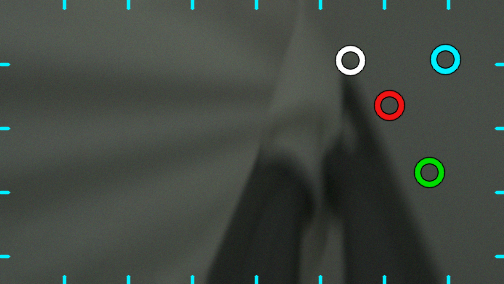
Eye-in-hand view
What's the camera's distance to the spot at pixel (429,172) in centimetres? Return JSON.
{"estimate_cm": 32.6}
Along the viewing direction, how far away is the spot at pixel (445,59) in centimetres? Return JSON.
{"estimate_cm": 29.5}
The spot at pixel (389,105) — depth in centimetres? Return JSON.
{"estimate_cm": 31.3}
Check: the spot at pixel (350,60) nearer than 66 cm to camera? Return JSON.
{"estimate": true}
